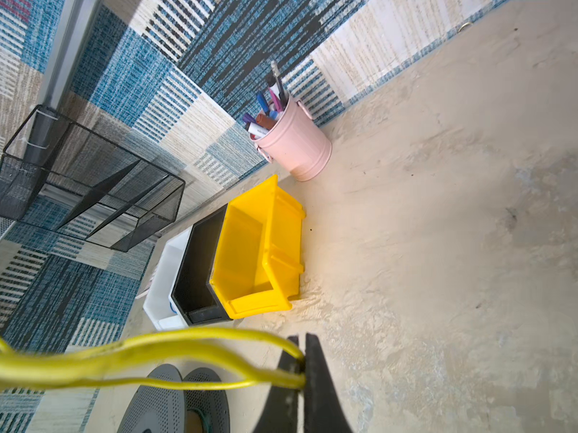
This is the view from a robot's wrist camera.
Is point (517,189) at a shallower depth than point (184,183)? (Y/N)
=> Y.
Estimate how far point (290,16) lies from point (26,216) in the physical scene. Measure in centimetres.
=> 90.5 centimetres.
Please report the distance between the lens and point (26,216). Measure in centimetres.
=> 75.9 centimetres.
How far apart are point (145,46) and point (184,183) in real space, point to point (centimetres)?
=> 30.6 centimetres.
Estimate depth: point (60,34). Measure in centimetres.
=> 39.4 centimetres.
Need depth of point (33,413) from the camera. Measure in centimetres.
=> 65.7 centimetres.
For the log: distance between point (33,413) and point (517,189) (centimetres)?
=> 108.1 centimetres.
